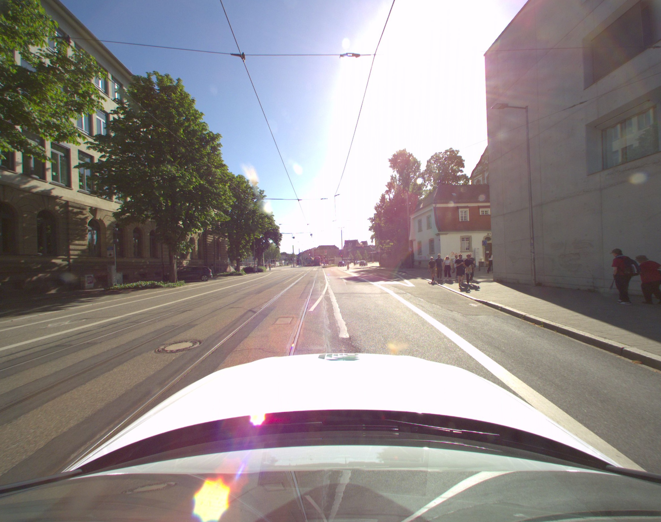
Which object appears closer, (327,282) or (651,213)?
(651,213)

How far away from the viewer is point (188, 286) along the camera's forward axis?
66.0 feet

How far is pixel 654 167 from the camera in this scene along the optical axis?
7596 mm

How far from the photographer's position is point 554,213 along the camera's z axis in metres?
10.9

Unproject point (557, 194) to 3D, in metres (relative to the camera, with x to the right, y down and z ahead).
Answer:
(9.66, -2.81, 10.75)

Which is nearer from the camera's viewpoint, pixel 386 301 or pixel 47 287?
pixel 386 301

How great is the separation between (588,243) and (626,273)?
10.5 feet

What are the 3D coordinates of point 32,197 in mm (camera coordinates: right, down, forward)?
(-18659, -3752, 15257)

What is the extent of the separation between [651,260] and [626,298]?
1.20m

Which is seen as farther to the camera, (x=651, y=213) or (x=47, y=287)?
(x=47, y=287)

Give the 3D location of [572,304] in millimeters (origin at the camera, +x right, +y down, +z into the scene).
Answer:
(7029, 1306, 7324)

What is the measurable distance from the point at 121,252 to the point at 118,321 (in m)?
19.9

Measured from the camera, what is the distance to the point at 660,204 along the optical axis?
24.6 ft

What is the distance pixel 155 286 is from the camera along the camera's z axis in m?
18.5

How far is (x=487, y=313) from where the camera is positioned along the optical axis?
727cm

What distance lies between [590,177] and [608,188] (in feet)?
2.79

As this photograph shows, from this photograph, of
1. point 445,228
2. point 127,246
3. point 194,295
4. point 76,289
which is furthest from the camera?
point 445,228

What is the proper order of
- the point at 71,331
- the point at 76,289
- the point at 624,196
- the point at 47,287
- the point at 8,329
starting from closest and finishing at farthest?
the point at 71,331, the point at 8,329, the point at 624,196, the point at 47,287, the point at 76,289

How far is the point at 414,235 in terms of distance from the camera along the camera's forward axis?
37645mm

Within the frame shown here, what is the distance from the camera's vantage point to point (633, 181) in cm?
814

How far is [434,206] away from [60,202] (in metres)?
33.4

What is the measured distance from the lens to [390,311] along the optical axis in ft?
24.6

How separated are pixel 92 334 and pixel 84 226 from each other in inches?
724
